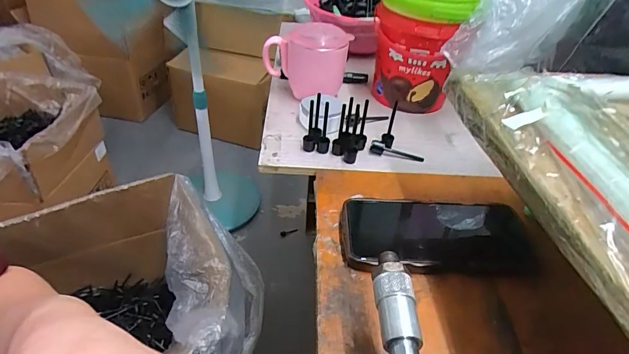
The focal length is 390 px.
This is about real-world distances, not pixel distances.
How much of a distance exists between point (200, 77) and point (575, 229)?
1009 millimetres

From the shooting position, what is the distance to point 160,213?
80.0 cm

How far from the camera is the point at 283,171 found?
1.436 feet

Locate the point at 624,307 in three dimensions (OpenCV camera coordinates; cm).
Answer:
(12.6, 5.3, 16.1)

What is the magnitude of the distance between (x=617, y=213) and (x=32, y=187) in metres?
1.09

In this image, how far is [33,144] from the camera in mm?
881

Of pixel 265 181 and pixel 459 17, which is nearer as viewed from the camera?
pixel 459 17

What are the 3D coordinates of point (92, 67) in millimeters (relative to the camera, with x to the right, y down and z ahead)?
(-946, -465, 1674)

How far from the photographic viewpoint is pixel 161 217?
2.625ft

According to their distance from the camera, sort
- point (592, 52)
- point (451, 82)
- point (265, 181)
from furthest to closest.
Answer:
point (265, 181), point (592, 52), point (451, 82)

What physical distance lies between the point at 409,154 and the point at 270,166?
16.5cm

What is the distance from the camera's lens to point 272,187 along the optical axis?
1.46m

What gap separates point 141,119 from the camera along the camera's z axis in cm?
180.5

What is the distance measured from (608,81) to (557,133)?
0.344 feet

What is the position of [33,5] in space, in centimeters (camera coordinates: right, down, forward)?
(-117.3, -71.6, 164.1)

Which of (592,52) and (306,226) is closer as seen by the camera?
(592,52)

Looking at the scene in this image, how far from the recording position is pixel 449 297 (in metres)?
0.31

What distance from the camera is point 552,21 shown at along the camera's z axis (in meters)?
0.45

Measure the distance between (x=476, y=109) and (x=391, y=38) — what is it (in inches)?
9.59

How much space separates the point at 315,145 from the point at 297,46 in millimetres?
135

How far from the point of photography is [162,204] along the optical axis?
0.80 meters

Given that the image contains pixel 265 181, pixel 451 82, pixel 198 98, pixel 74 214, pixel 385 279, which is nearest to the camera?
pixel 385 279
